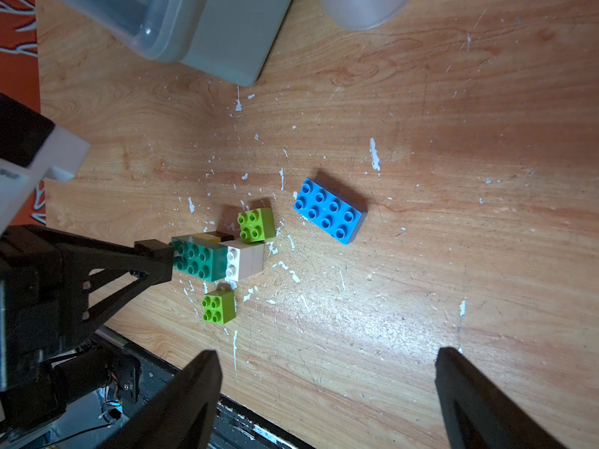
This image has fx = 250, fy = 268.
How big is the gap between the gripper tips and the blue brick at (333, 216)? No need to be exact. Answer in a sentence.

The distance separating the blue brick at (333, 216) from the fingertips is 14 cm.

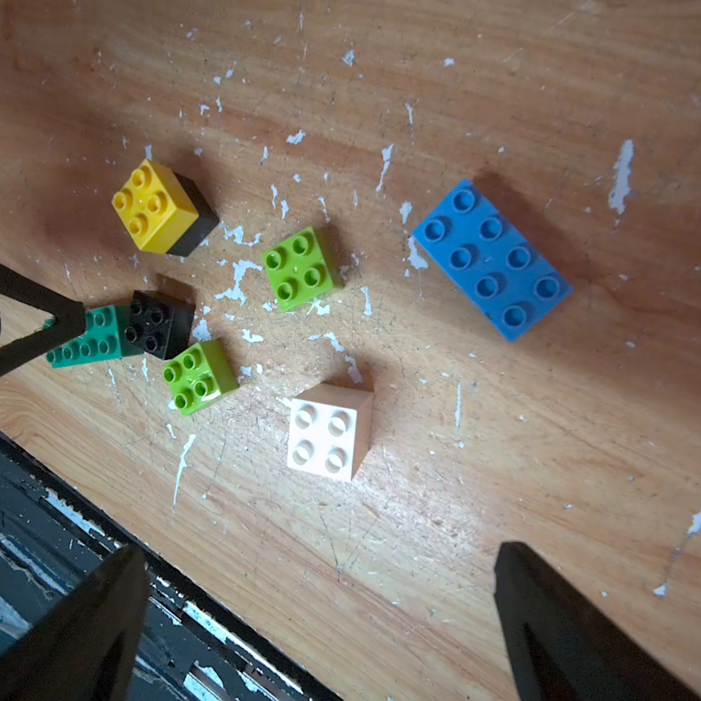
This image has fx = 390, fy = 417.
How big is the gap between the gripper tips and the yellow brick at (154, 208)? No need to be exact. Answer in a sentence.

The distance separating the yellow brick at (154, 208) from the fingertips is 18 cm.

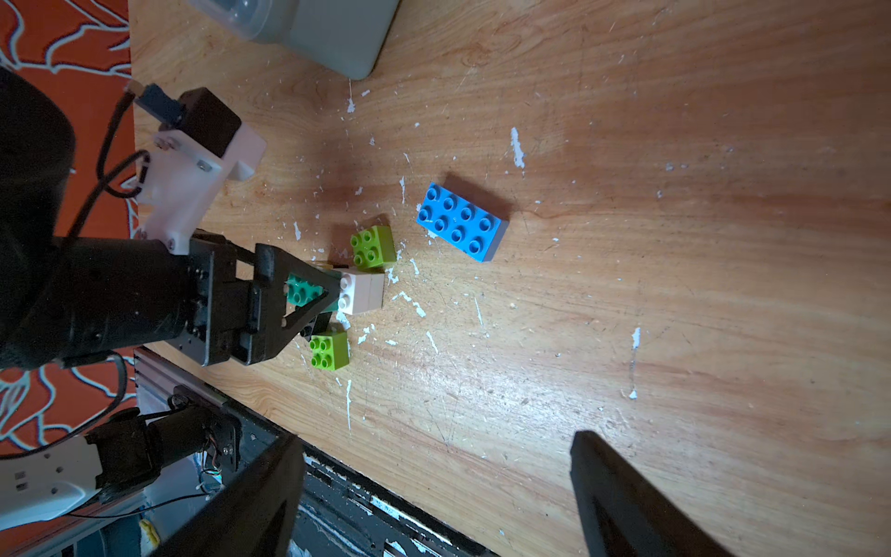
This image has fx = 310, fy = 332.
How big is the gap between the gripper tips and the blue brick at (471, 229)? No need to be exact. Answer in a sentence.

The distance separating the blue brick at (471, 229) from the fingertips is 15 cm.

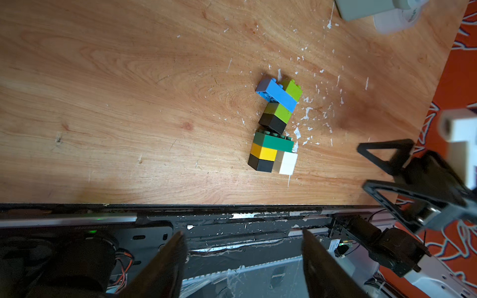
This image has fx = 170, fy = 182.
How big is the gap between the gripper tips and the blue brick at (269, 89)? No need to be exact. Answer in a sentence.

The distance separating the blue brick at (269, 89) from the fingertips is 21 cm.

